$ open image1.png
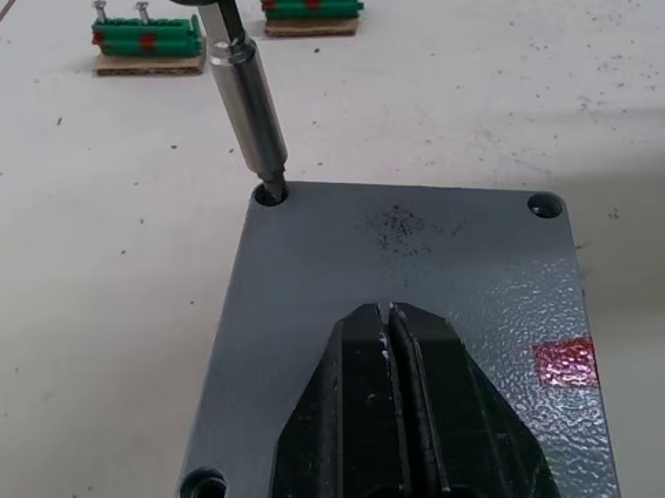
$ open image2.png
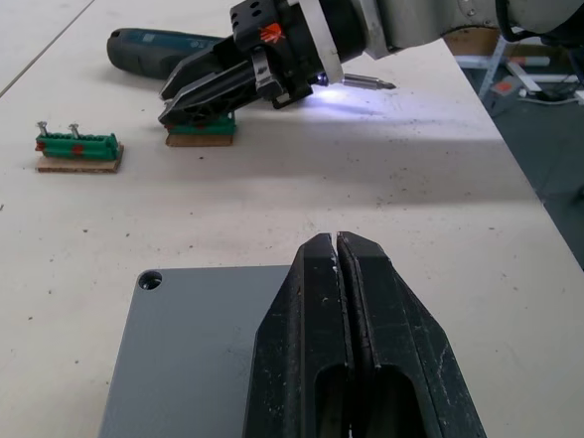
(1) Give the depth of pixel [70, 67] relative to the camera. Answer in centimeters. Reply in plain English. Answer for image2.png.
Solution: About 32.7 cm.
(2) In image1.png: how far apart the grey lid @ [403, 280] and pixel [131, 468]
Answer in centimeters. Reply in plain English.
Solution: I get 9.0 cm.
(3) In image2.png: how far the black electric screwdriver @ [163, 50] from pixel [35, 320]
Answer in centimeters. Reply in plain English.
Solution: Best guess: 21.3 cm.
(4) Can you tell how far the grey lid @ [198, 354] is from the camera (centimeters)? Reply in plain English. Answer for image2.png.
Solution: It's about 11.2 cm away.
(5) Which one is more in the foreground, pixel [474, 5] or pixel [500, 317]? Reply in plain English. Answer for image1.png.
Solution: Pixel [500, 317] is closer to the camera.
